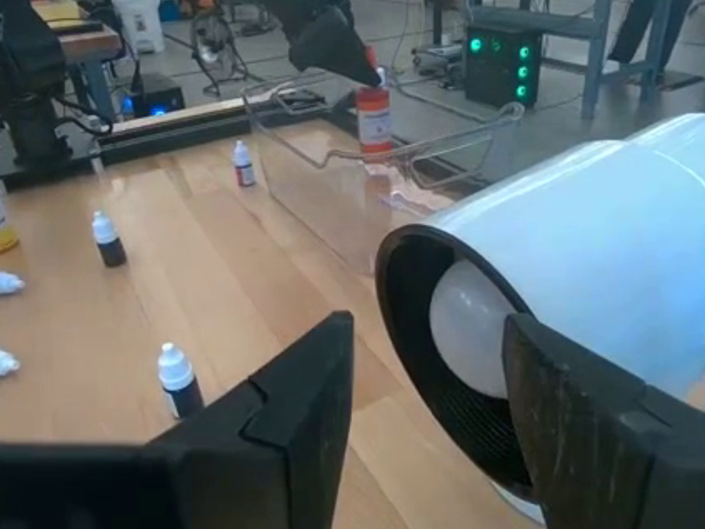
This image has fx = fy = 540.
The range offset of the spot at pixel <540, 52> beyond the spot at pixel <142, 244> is 268.0cm.
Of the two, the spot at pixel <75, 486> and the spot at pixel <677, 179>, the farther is the spot at pixel <677, 179>.
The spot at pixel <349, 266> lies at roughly 43.8cm from the camera.
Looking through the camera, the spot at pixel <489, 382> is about 19.4cm away.
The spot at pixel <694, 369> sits 17.1cm from the camera.
